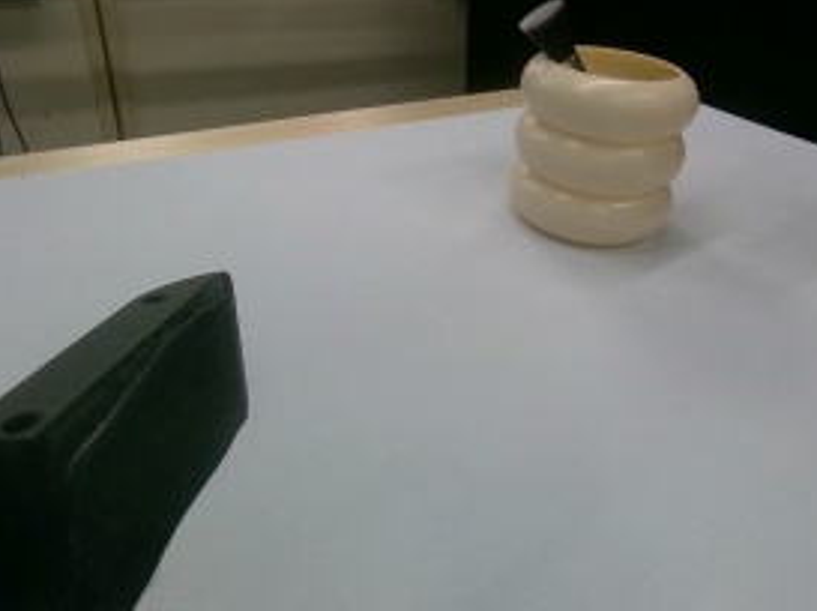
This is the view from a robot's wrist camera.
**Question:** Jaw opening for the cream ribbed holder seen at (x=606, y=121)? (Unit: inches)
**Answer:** Around 4 in.

